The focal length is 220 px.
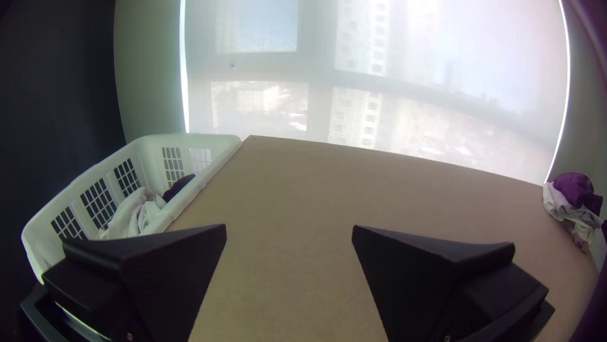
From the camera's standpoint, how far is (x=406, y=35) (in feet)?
1.77

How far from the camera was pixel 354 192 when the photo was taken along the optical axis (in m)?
0.37

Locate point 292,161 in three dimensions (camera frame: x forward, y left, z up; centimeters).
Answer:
(47.5, -0.9, 3.0)

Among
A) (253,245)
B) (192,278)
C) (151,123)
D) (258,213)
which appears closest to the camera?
(192,278)

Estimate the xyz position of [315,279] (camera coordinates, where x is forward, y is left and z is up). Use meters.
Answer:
(0.223, -0.030, -0.116)

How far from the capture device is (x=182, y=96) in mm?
830

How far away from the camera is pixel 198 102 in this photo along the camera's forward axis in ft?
2.71

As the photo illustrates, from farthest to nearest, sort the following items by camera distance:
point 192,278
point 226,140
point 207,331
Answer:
point 226,140, point 207,331, point 192,278

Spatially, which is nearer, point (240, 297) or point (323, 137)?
point (240, 297)

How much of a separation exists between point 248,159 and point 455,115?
0.75m

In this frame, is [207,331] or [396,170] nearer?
[207,331]

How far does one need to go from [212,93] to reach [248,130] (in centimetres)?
21.4

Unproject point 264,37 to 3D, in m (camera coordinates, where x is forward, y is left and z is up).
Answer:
(0.646, 0.082, 0.476)

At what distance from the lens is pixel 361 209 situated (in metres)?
0.33

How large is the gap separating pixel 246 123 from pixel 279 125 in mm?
134

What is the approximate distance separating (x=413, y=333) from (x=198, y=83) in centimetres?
94.2

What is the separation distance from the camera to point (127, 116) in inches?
38.38

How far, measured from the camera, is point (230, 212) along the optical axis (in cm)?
31.9

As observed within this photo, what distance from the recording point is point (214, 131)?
87.7cm

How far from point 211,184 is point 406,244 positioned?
36.8 cm

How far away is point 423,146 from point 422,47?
0.37 metres

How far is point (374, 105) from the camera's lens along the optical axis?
0.69 m

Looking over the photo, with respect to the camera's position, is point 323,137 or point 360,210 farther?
point 323,137
